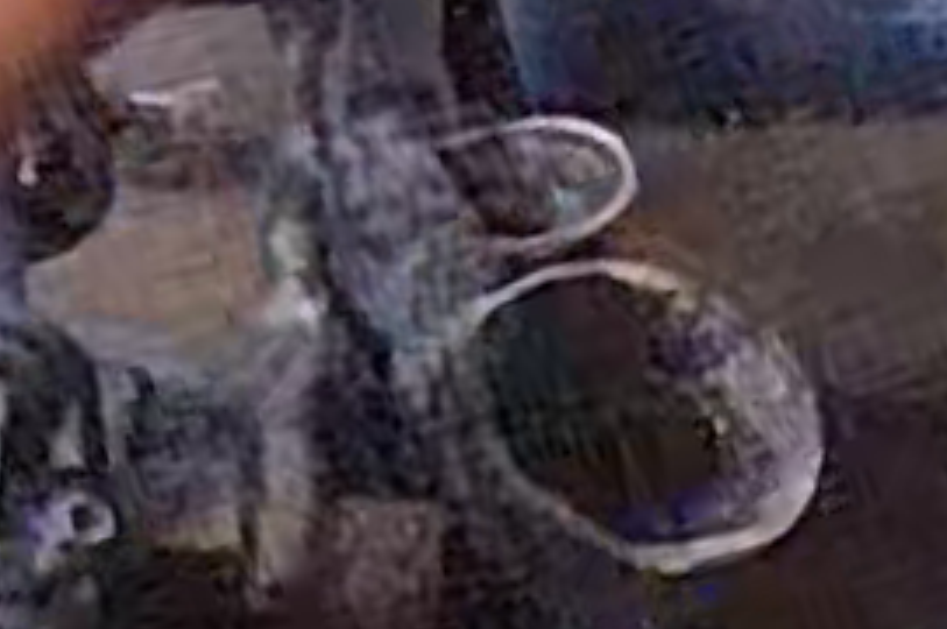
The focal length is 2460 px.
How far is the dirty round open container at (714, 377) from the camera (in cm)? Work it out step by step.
Endpoints: (469, 415), (823, 415)
Real span ≈ 11.9 cm
Span in pixels = 823 − 469 = 354 px
Distance = focal length × real span / span in pixels = 2460 × 11.9 / 354 = 82.7 cm
